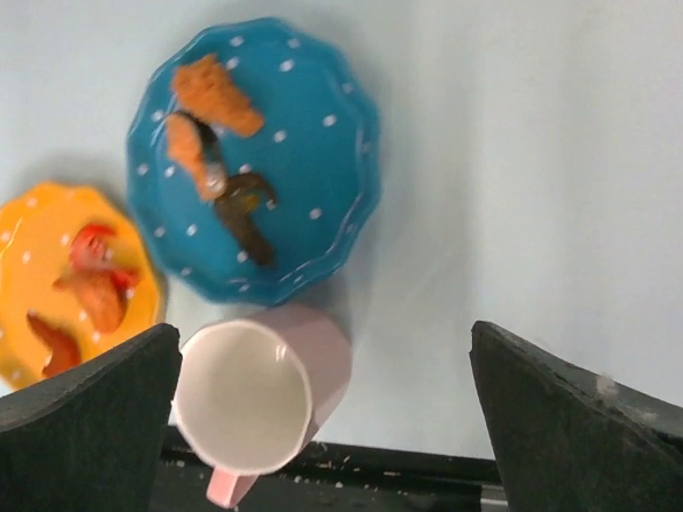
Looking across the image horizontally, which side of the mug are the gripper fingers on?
Right
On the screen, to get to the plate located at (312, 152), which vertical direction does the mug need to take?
Up
